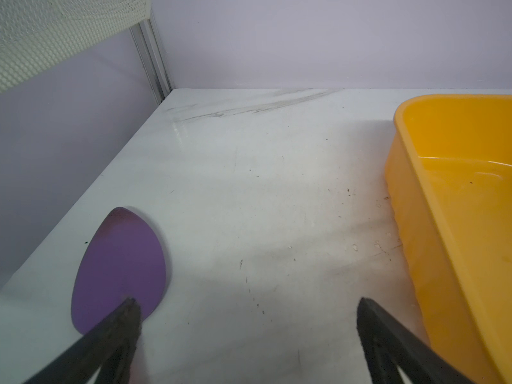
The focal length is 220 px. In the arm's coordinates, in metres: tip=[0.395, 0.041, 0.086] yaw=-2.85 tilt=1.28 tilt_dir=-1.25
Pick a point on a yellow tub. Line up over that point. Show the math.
Yellow tub: pixel (475, 167)
Spot straight below the gripper: (259, 352)
Error right in the picture ≈ 0.224 m
Error up in the picture ≈ 0.135 m
Picture right, in the arm's axes = (cos(yaw), sin(yaw)) = (cos(-2.85), sin(-2.85)) = (-0.958, -0.287)
Picture up, in the arm's axes = (-sin(yaw), cos(yaw)) = (0.287, -0.958)
Move = error right × picture right + error up × picture up = 0.224 × (-0.958, -0.287) + 0.135 × (0.287, -0.958) = (-0.176, -0.194) m
New position = tip + move = (0.395, 0.041) + (-0.176, -0.194) = (0.219, -0.153) m
Length of the move = √((-0.176)² + (-0.194)²) = 0.262 m
Lined up before moving (within 0.02 m)? 0.262 ≥ 0.02, so no
